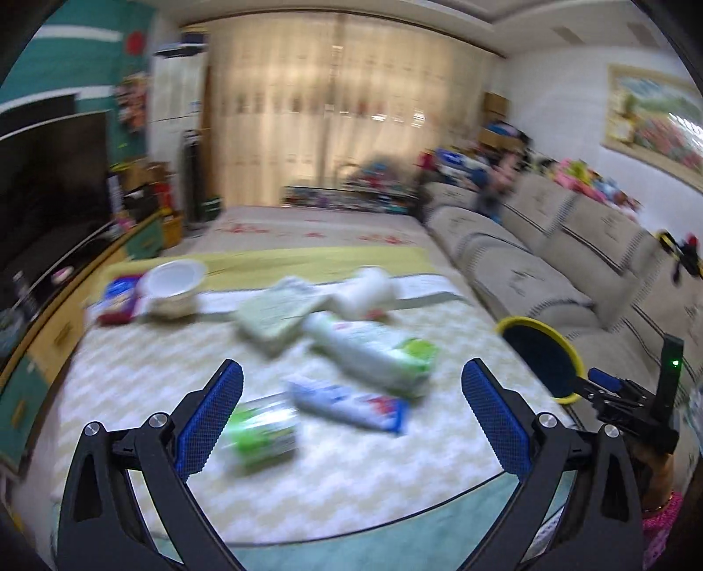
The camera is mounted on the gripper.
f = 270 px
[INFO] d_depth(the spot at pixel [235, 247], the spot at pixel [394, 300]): 1.3 metres
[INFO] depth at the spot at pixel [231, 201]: 2.6 metres
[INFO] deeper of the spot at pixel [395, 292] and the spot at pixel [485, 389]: The spot at pixel [395, 292]
